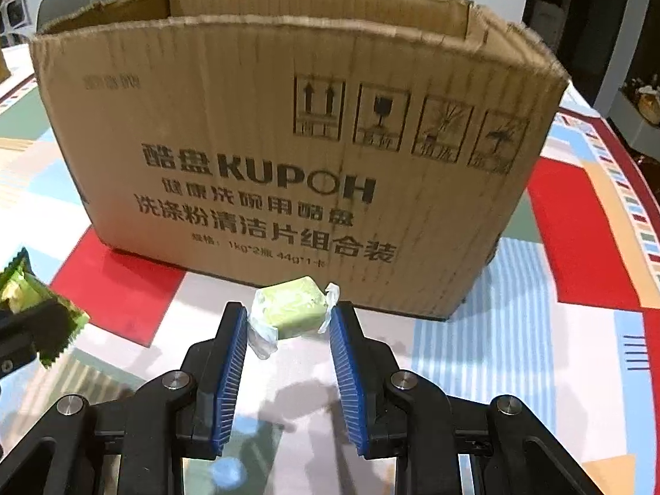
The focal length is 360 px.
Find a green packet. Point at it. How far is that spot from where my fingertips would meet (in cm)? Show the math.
Where the fingertips would meet: pixel (290, 314), depth ≈ 12.9 cm
Green packet: pixel (290, 309), depth ≈ 11.9 cm
Forward = object depth - fingertip depth = 11.9 - 12.9 = -1.0 cm
Right of the fingertips ≈ 0.0 cm
Down from the fingertips ≈ -0.5 cm
Straight-line distance = √(forward² + right² + down²) = √((-1.0)² + 0.0² + (-0.5)²) = 1.1 cm
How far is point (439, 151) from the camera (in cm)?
11.6
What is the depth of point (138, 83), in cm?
12.8
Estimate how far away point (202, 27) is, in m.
0.106
